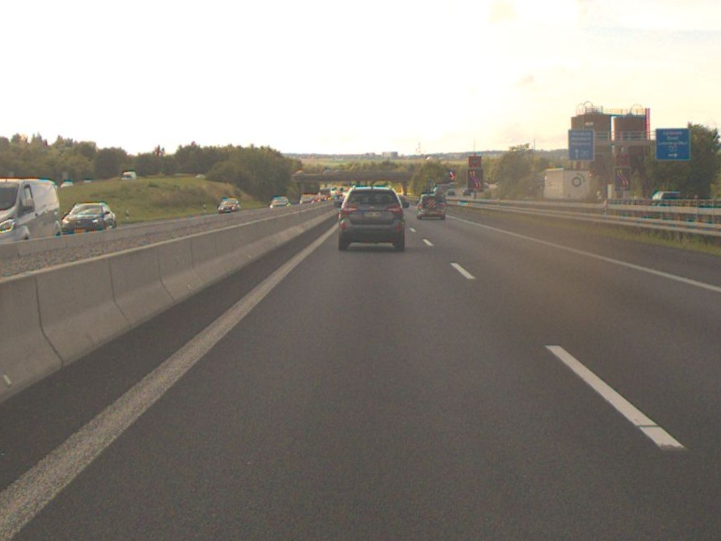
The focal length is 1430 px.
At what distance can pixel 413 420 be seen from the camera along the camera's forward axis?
9938 mm

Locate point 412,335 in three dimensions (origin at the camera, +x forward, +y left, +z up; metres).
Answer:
(15.77, -0.58, -0.68)

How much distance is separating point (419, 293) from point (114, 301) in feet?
24.9

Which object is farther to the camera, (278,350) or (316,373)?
(278,350)

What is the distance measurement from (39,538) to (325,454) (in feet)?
7.74

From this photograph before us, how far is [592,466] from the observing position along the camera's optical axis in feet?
26.9

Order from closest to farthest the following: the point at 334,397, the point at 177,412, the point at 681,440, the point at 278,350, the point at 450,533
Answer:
the point at 450,533
the point at 681,440
the point at 177,412
the point at 334,397
the point at 278,350

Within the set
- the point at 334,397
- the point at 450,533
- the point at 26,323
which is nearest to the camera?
the point at 450,533

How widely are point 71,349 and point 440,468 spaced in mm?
5631

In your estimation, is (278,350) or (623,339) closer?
(278,350)

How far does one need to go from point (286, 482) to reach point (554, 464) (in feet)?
5.18

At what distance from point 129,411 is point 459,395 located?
2534mm

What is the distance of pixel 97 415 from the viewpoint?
32.8 feet

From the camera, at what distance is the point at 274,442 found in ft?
29.7

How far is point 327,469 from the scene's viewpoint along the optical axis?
320 inches

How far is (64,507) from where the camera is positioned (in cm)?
716

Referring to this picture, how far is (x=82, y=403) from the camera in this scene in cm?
1064

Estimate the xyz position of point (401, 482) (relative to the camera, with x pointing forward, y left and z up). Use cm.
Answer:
(778, -22, -109)

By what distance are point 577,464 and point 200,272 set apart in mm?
15358

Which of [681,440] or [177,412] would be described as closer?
[681,440]

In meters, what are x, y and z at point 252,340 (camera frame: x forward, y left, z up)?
(15.18, 1.14, -0.69)

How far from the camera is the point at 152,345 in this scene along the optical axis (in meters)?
14.5

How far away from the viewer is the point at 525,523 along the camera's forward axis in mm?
6778
